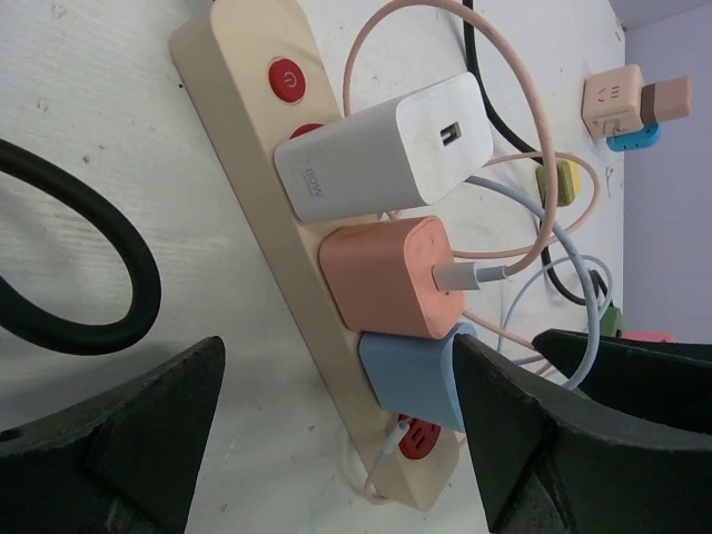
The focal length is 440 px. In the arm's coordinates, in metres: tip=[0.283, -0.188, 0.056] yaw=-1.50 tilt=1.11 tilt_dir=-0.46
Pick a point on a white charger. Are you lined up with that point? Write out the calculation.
White charger: at (402, 152)
Where the gripper would land, going straight down: (256, 331)
Error right in the picture: about -0.010 m, after correcting for the viewing angle (in raw pixels, the point is right of the landing spot)
Error up in the picture: about 0.056 m
Picture right, in the arm's axes = (cos(yaw), sin(yaw)) = (cos(-1.50), sin(-1.50)) = (0.071, -0.997)
Picture up, in the arm's axes = (-sin(yaw), cos(yaw)) = (0.997, 0.071)
Move = error right * picture right + error up * picture up = -0.010 * (0.071, -0.997) + 0.056 * (0.997, 0.071) = (0.055, 0.014) m
Target = tip + move = (0.283, -0.188) + (0.055, 0.014) = (0.338, -0.174) m
Distance to move = sqrt(0.055^2 + 0.014^2) = 0.057 m
Lined up (within 0.02 m)? 0.057 >= 0.02, so no
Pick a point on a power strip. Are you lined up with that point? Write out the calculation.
Power strip: at (230, 50)
Where the gripper would land, going straight down: (256, 331)
Error right in the picture: about -0.032 m
Error up in the picture: about 0.098 m
Picture right, in the arm's axes = (cos(yaw), sin(yaw)) = (cos(-1.50), sin(-1.50)) = (0.071, -0.997)
Picture up, in the arm's axes = (-sin(yaw), cos(yaw)) = (0.997, 0.071)
Move = error right * picture right + error up * picture up = -0.032 * (0.071, -0.997) + 0.098 * (0.997, 0.071) = (0.095, 0.039) m
Target = tip + move = (0.283, -0.188) + (0.095, 0.039) = (0.378, -0.149) m
Distance to move = sqrt(0.095^2 + 0.039^2) = 0.103 m
Lined up (within 0.02 m)? 0.103 >= 0.02, so no
